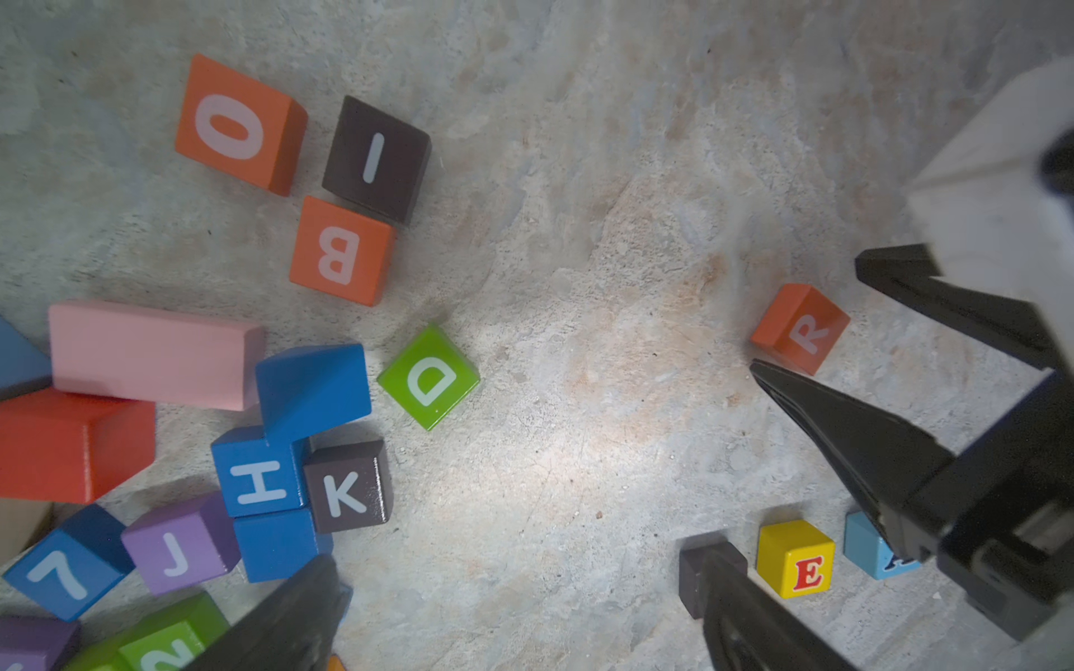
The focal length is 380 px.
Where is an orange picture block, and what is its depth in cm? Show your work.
Location: (803, 322)
Edges: (769, 307), (832, 348)
Apparent size = sqrt((832 - 769)^2 + (348 - 307)^2) = 75 px
Actual size: about 3.4 cm
Depth = focal length * actual size / apparent size = 380 * 3.4 / 75 = 17.2 cm
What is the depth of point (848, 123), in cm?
16.6
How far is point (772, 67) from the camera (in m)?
0.156
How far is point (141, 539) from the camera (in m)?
0.143
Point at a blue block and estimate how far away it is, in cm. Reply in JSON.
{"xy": [259, 467], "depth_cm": 14.4}
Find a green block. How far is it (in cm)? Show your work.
Location: (430, 378)
Edges: (402, 405), (458, 349)
Apparent size = sqrt((458 - 402)^2 + (405 - 349)^2) = 79 px
Actual size: about 3.0 cm
Depth = focal length * actual size / apparent size = 380 * 3.0 / 79 = 14.4 cm
